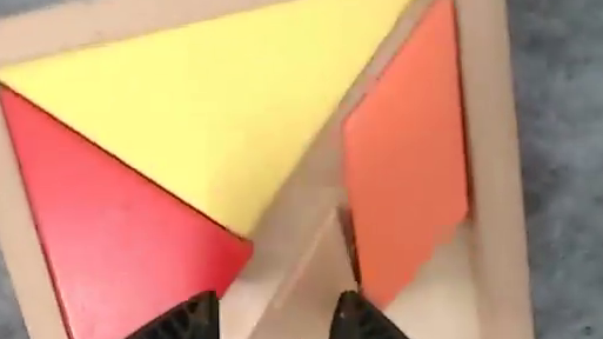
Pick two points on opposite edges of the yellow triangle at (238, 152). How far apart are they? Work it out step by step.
Physical size: about 4.7 cm
Opposite edges: (208, 20), (256, 227)
Size in pixels = sqrt((256 - 208)^2 + (227 - 20)^2) = 212 px
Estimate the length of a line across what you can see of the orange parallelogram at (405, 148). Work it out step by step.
Physical size: about 2.6 cm
Opposite edges: (343, 153), (465, 144)
Size in pixels = sqrt((465 - 343)^2 + (153 - 144)^2) = 122 px
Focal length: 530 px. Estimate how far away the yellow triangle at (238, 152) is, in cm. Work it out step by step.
Depth = focal length * physical size / size in pixels = 530 * 4.7 / 212 = 11.8 cm
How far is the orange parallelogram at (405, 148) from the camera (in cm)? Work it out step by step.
Depth = focal length * physical size / size in pixels = 530 * 2.6 / 122 = 11.3 cm
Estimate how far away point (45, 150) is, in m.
0.122
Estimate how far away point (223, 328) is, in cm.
13.5
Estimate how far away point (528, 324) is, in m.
0.125
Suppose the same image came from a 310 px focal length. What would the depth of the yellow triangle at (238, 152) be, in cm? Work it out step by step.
Depth = focal length * physical size / size in pixels = 310 * 4.7 / 212 = 6.9 cm
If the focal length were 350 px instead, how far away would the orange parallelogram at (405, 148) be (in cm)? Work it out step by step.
Depth = focal length * physical size / size in pixels = 350 * 2.6 / 122 = 7.5 cm
